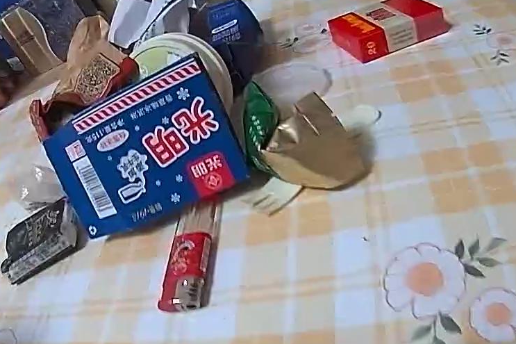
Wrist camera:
If the image were displayed upside down on a monitor, which of the gold wrapper or the black packet at column 43, row 240 would a viewer see further down the screen?
The gold wrapper.

In the camera image, which way does the gripper travel when it goes straight from the gold wrapper over to the black packet at column 43, row 240: right or left?
Left.

After a vertical flip of this frame, where would the red box at column 385, row 23 appear: right or left?
Right.

If the image is rotated 180 degrees, which side of the red lighter does the gold wrapper end up on: left or right?
Left.

If the arm's fingers were set just wide enough for the red lighter, would they be too narrow for the blue carton at column 146, row 154?
Yes.

To shift a zoomed-in viewing window from the black packet at column 43, row 240 over to the red lighter, would the window move right or left?
Right.

